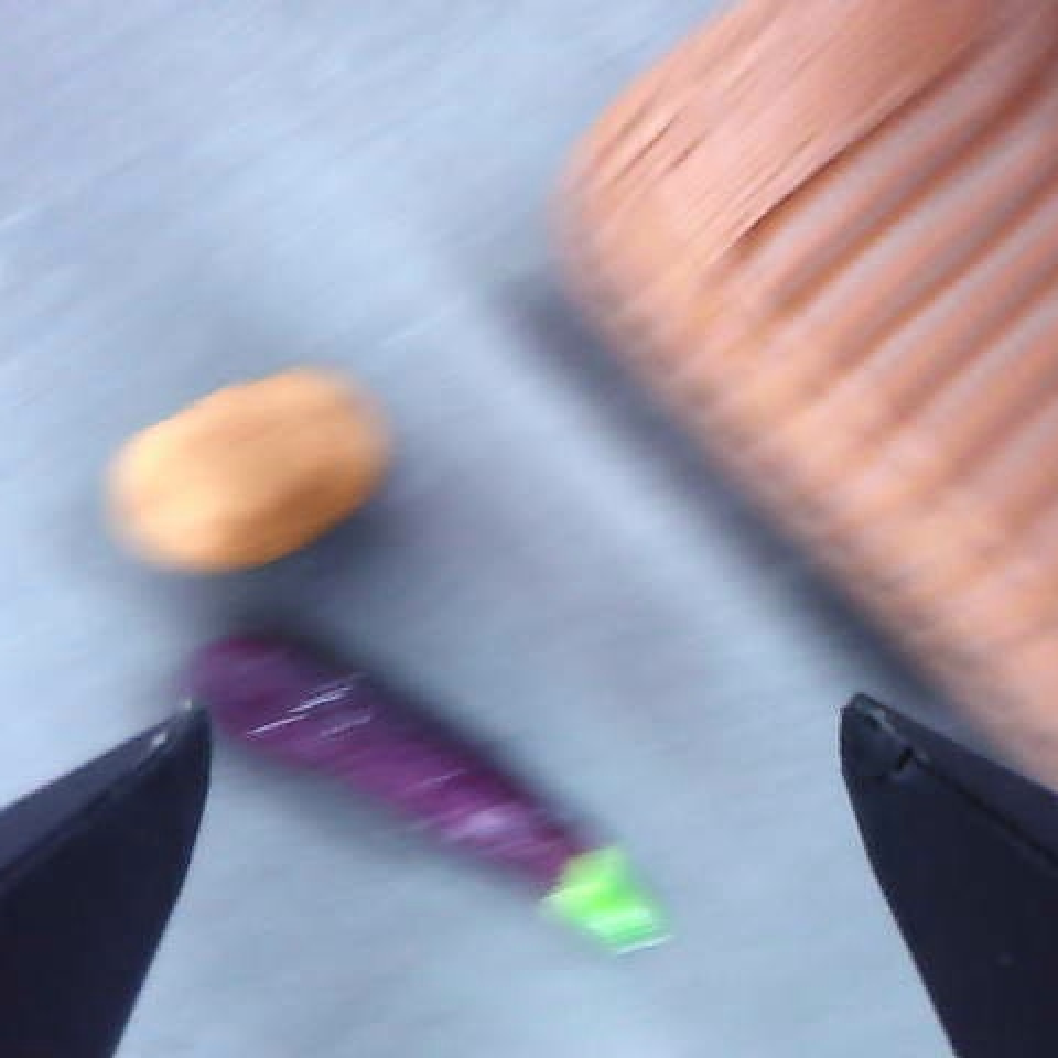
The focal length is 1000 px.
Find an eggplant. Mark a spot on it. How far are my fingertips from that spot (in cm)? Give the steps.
Where the fingertips would meet: at (528, 733), depth: about 13.3 cm
Eggplant: at (307, 710), depth: about 31.9 cm
Ahead = object depth - fingertip depth = 31.9 - 13.3 = 18.6 cm
Right of the fingertips: about -7.0 cm
Down from the fingertips: about 3.0 cm
Distance = sqrt(ahead^2 + right^2 + down^2) = sqrt(18.6^2 + (-7.0)^2 + 3.0^2) = 20.1 cm
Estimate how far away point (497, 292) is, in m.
0.42
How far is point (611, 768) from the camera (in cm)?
34.4
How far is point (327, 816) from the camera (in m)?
0.35
